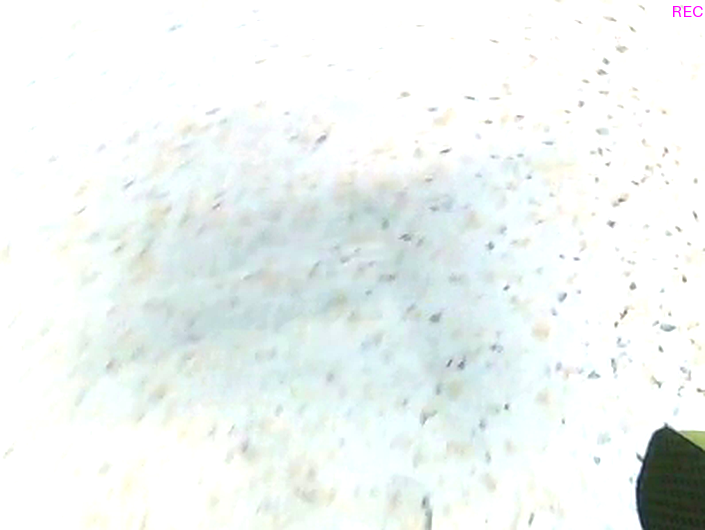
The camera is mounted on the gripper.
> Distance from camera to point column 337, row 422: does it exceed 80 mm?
Yes.
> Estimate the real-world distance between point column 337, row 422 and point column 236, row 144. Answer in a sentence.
Measured in 3D, the distance from point column 337, row 422 to point column 236, row 144 is 83 mm.
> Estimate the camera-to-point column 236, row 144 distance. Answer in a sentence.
Point column 236, row 144 lies at roughly 200 mm from the camera.
